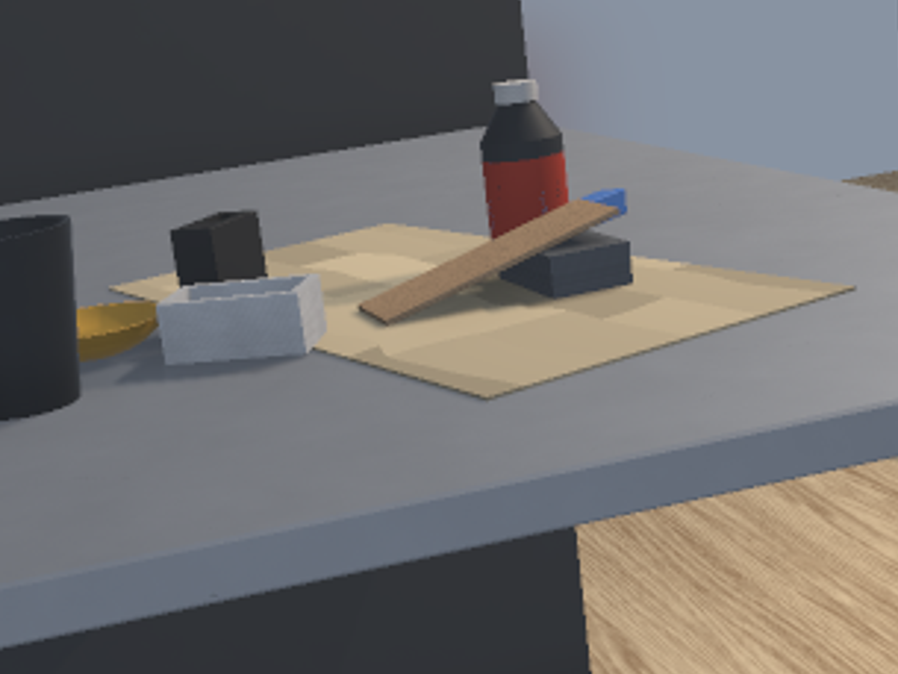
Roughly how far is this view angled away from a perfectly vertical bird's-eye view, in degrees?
approx. 77 degrees
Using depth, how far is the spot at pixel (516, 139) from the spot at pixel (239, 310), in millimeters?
approx. 257 mm
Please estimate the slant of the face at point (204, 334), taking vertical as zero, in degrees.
approx. 0 degrees
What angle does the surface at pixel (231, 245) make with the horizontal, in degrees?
approx. 90 degrees
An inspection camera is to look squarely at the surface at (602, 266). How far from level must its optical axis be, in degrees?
approx. 1 degree
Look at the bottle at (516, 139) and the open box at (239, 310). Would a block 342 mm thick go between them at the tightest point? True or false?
false
